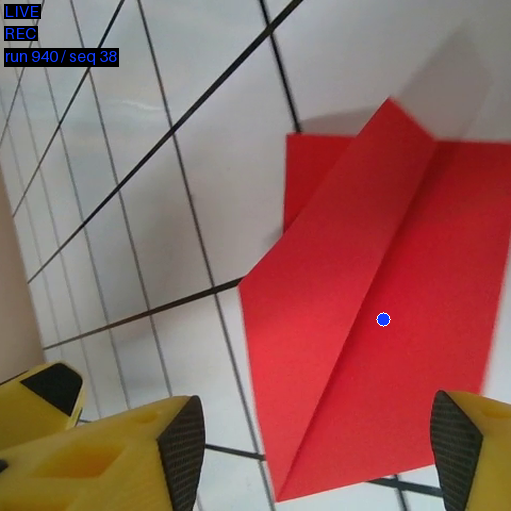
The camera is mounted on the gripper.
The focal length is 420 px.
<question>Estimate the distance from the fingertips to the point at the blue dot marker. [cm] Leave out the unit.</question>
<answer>7.4</answer>
